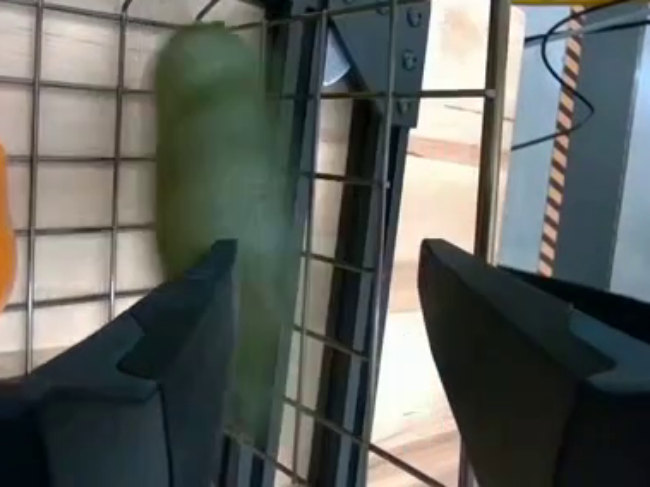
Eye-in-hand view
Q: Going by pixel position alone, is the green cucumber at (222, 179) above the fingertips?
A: yes
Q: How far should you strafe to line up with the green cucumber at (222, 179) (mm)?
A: left by 38 mm
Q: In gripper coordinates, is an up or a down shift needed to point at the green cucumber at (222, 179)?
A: down
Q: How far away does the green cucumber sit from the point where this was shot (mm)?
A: 216 mm
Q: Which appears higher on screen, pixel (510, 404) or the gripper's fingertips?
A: the gripper's fingertips
